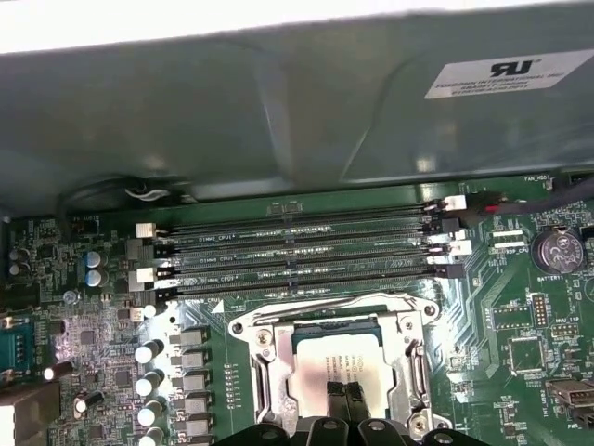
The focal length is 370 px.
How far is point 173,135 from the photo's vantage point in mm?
105

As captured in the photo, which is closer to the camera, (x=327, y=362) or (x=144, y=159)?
(x=144, y=159)

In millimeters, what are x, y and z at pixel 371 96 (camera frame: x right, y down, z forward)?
(18, -31, 86)

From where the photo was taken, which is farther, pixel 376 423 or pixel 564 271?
pixel 564 271

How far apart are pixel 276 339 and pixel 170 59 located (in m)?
0.137

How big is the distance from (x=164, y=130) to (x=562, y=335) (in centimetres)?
20.2

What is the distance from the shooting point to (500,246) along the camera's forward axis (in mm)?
183

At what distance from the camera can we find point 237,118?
96mm

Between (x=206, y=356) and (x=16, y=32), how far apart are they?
0.150 m

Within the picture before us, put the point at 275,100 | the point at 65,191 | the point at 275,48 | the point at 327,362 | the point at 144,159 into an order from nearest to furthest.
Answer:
the point at 275,48 < the point at 275,100 < the point at 144,159 < the point at 65,191 < the point at 327,362

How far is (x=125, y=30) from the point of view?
0.198 ft

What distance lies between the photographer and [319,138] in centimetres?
11.5

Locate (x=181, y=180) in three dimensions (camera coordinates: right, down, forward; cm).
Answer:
(-5.1, -2.1, 16.2)

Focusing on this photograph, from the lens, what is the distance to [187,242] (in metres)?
0.184

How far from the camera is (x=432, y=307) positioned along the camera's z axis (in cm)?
18.0

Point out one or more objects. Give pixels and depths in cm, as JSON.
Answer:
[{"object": "grey case wall", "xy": [279, 103], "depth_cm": 8.8}, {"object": "cpu cover", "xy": [408, 348], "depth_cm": 17.3}]

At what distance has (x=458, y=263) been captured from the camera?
0.540ft

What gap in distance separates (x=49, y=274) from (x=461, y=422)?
0.216 m
